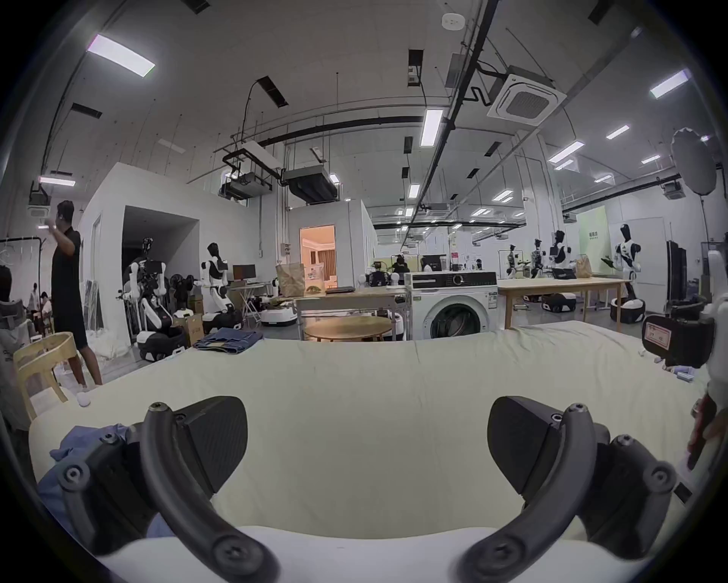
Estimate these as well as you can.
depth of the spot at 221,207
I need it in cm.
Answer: Depth: 443.0 centimeters.
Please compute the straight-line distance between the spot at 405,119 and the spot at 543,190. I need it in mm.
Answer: The distance is about 4881 millimeters.
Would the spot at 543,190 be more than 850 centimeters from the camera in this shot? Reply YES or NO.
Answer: NO
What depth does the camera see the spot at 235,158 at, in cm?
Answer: Somewhere near 423.1 centimeters.
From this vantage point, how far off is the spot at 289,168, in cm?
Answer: About 570.4 centimeters.
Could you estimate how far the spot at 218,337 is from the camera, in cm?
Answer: Roughly 83.3 centimeters.
